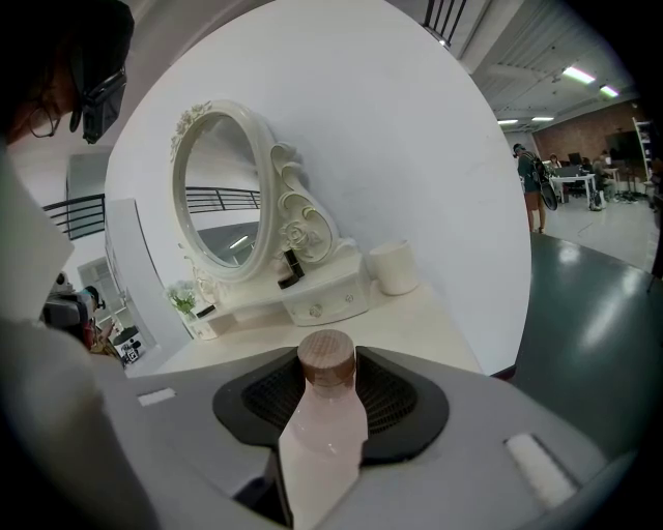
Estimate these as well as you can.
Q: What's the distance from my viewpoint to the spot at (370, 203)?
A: The spot at (370, 203) appears at a camera distance of 0.346 meters.
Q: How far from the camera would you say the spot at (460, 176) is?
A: From the lens, the spot at (460, 176) is about 0.285 meters away.
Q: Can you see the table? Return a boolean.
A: True
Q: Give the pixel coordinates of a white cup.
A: (392, 268)
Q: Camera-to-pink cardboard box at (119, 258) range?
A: I'd need a view that shows the pink cardboard box, and this one doesn't.
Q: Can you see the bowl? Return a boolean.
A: False
